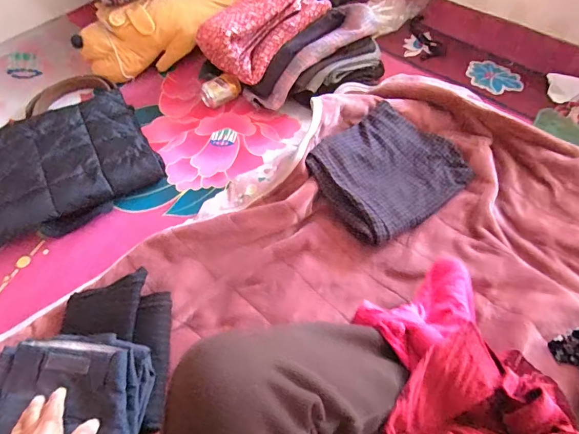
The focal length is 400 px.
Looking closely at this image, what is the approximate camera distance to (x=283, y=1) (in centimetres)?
93.9

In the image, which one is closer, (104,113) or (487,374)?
(487,374)

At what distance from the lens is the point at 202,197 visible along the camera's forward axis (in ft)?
2.870

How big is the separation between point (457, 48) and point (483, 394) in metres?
1.017

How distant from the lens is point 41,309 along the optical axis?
73.6cm

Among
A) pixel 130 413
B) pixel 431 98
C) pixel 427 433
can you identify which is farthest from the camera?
pixel 431 98

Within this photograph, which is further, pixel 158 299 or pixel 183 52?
pixel 183 52

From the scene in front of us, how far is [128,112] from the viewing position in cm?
95.0

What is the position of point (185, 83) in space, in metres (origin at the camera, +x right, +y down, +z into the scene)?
(-0.282, -0.361, 1.087)

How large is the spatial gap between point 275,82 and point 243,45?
11.4 centimetres

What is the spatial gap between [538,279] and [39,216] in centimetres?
93.6

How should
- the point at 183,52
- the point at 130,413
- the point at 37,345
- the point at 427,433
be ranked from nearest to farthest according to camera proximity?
the point at 427,433 → the point at 130,413 → the point at 37,345 → the point at 183,52

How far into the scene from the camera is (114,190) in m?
0.835

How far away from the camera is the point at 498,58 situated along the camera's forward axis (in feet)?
3.714

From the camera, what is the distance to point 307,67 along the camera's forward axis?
3.171ft

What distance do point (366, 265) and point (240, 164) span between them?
0.384 metres

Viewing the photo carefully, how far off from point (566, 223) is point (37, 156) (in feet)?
3.526

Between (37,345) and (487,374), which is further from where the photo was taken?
(37,345)

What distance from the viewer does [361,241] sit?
76.7 cm

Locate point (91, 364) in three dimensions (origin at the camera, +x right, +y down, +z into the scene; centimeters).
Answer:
(-28.5, 21.2, 57.8)

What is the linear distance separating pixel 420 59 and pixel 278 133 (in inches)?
19.99

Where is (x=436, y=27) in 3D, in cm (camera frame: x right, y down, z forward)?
(43.8, -56.7, 119.8)

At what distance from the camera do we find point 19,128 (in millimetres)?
879
